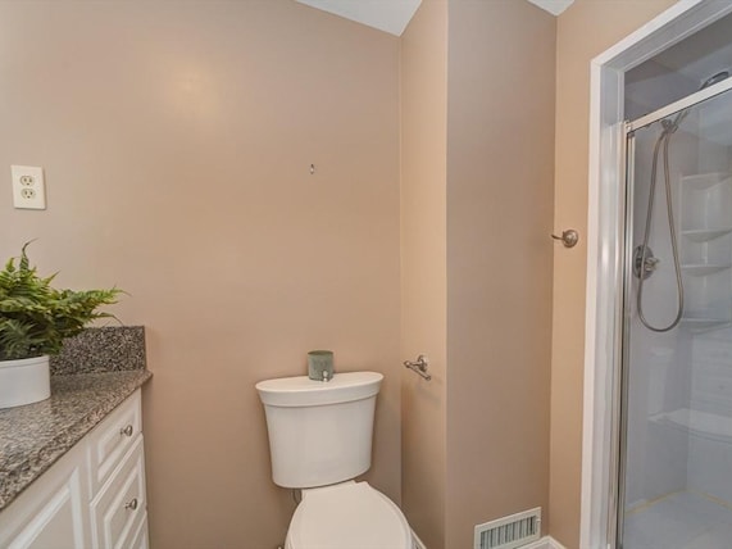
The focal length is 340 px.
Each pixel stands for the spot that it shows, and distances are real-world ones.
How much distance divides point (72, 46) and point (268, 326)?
115 centimetres

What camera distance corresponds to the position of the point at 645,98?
48.9 inches

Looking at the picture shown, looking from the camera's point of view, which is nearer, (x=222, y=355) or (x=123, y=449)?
(x=123, y=449)

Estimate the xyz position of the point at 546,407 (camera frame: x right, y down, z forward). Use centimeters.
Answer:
(72, 53, 133)

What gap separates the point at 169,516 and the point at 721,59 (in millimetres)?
2630

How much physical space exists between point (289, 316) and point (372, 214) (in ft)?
1.80

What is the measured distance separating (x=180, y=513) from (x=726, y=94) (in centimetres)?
235

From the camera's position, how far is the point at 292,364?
55.0 inches

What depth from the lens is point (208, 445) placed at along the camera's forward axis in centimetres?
132

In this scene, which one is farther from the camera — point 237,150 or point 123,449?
point 237,150

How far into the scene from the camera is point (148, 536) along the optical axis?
4.10ft

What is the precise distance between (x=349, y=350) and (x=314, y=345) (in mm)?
149

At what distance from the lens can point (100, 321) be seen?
1.23 metres

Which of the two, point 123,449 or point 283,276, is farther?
point 283,276

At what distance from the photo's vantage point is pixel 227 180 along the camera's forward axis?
1.32 meters

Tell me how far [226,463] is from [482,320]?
1121mm

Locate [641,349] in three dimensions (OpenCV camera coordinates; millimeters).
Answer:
(1120, 305, 1342)

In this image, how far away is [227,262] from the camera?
1325 mm

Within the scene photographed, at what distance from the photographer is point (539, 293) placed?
1309 mm

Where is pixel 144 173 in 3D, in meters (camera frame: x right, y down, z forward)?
(-0.79, -0.36, 1.25)

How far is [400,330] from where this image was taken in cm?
151
